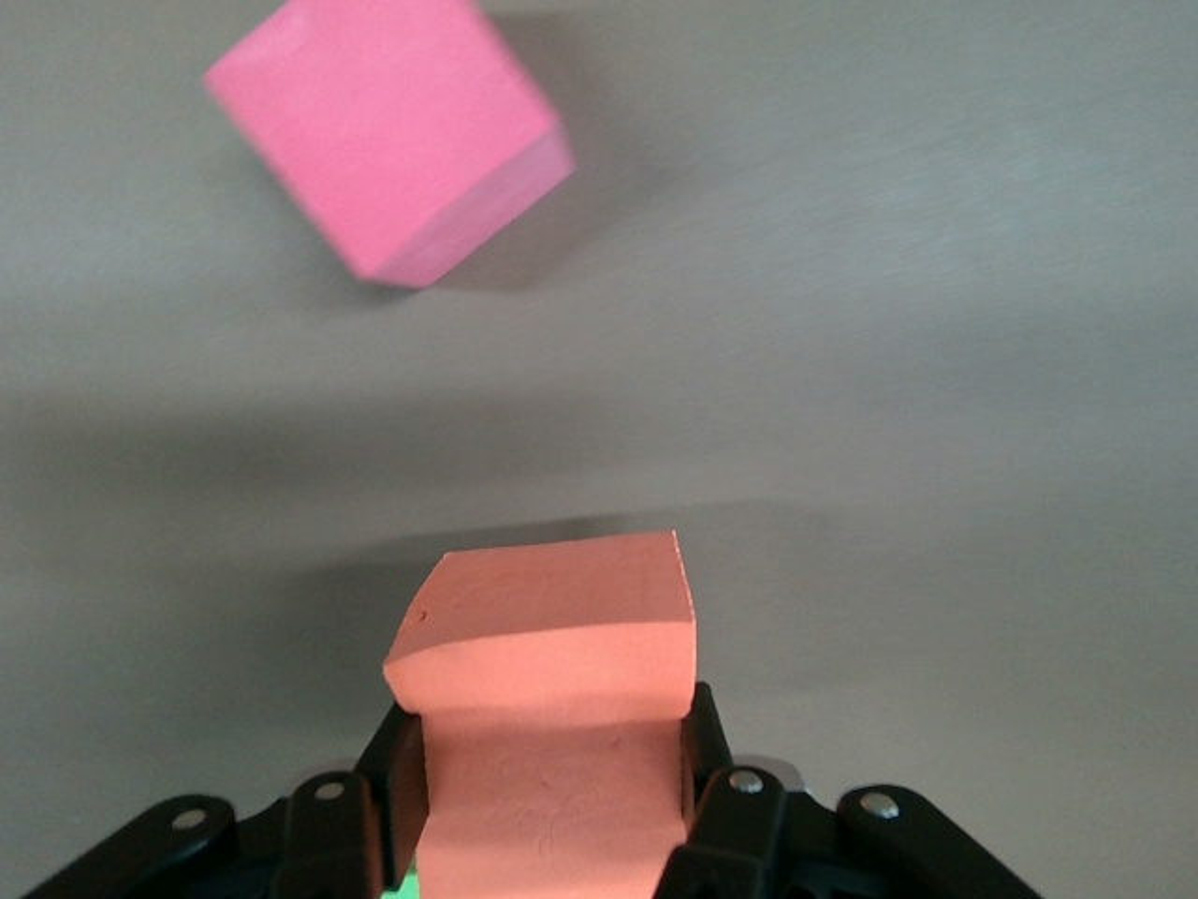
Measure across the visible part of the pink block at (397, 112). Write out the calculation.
True size ~ 6.0 cm
Endpoints: (292, 196), (496, 35)
Apparent size = sqrt((496 - 292)**2 + (196 - 35)**2) = 260 px
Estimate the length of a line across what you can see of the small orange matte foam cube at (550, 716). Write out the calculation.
True size ~ 5.0 cm
Endpoints: (422, 716), (684, 716)
Apparent size = 684 - 422 = 262 px
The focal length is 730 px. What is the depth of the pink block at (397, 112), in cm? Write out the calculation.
Depth = focal length * true size / apparent size = 730 * 6.0 / 260 = 16.8 cm
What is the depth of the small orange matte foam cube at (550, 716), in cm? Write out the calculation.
Depth = focal length * true size / apparent size = 730 * 5.0 / 262 = 13.9 cm
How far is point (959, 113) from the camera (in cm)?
21.8
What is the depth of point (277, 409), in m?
0.24
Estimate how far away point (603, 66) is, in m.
0.22
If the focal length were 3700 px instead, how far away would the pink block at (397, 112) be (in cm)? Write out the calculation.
Depth = focal length * true size / apparent size = 3700 * 6.0 / 260 = 85.4 cm
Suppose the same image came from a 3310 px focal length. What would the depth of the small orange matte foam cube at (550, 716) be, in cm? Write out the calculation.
Depth = focal length * true size / apparent size = 3310 * 5.0 / 262 = 63.2 cm
